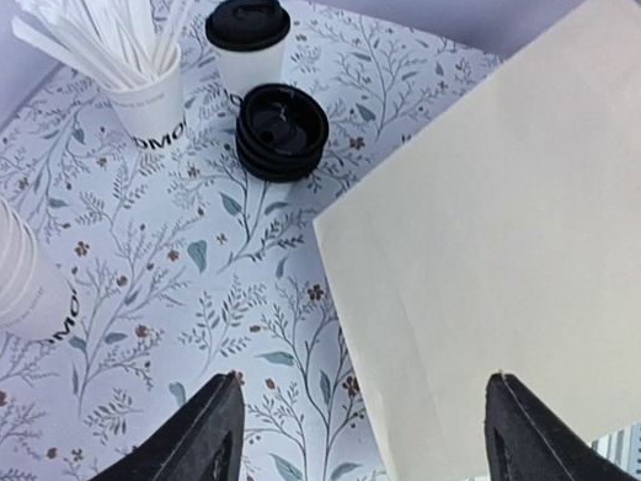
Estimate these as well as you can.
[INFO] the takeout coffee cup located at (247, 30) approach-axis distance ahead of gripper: 33.8 cm
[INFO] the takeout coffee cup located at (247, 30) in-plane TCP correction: 11.2 cm left; 6.0 cm up
